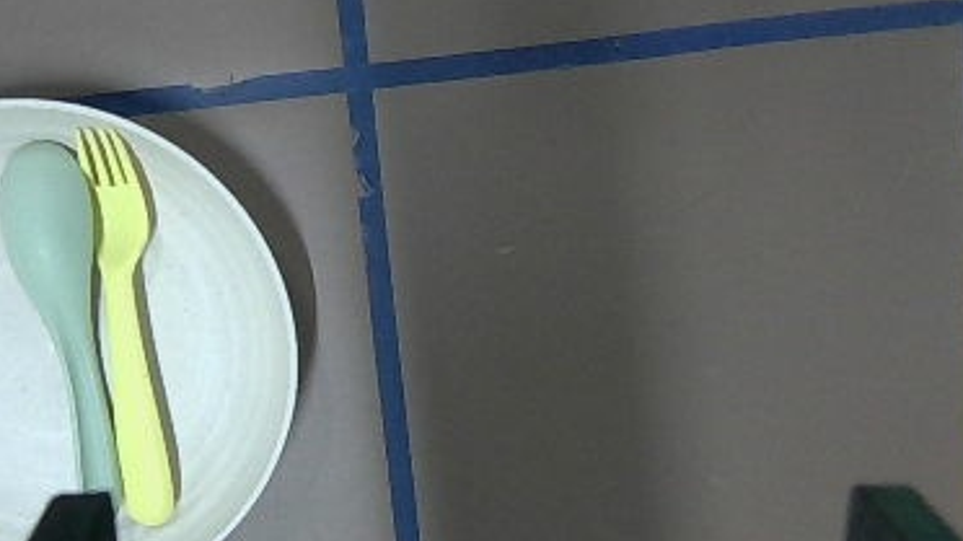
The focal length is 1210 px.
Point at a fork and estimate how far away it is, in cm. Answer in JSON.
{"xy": [107, 161], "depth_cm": 45.0}
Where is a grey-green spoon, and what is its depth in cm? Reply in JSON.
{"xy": [45, 200], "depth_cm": 45.0}
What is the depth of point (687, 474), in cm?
49.4
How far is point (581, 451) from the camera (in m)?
0.492
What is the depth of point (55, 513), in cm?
13.8
